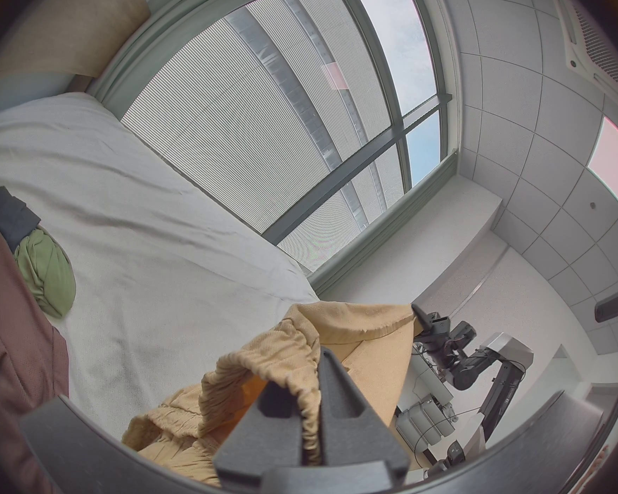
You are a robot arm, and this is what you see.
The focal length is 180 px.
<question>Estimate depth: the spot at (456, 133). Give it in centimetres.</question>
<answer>174.7 cm</answer>
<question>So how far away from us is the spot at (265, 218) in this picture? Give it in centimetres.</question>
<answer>152.1 cm</answer>
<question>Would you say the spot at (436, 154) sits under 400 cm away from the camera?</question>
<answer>yes</answer>
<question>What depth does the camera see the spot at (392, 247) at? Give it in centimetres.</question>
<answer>220.4 cm</answer>
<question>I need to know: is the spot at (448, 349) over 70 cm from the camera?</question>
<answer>no</answer>
